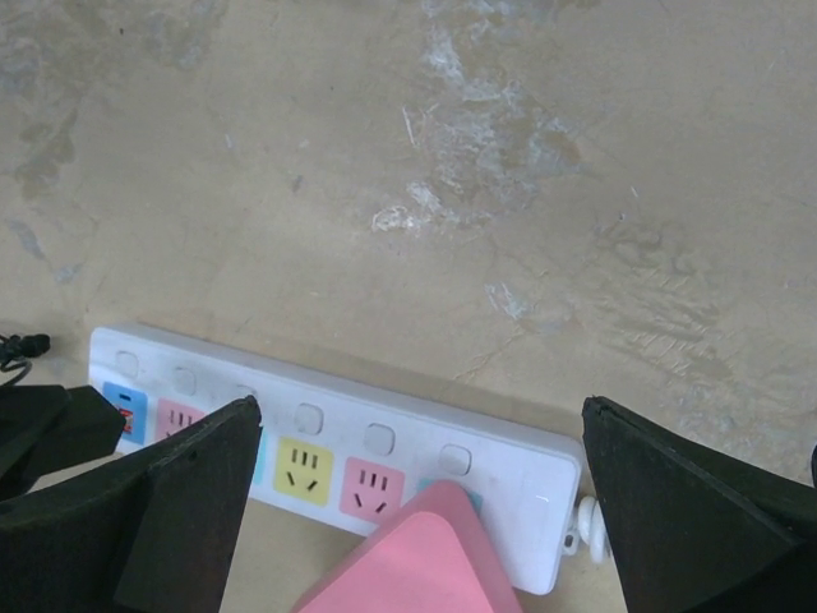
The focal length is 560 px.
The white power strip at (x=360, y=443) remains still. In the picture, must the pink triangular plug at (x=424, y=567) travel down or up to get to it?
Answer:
Up
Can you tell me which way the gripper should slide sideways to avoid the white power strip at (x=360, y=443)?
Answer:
Right
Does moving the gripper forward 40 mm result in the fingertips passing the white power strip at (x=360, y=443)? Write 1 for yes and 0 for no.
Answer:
0
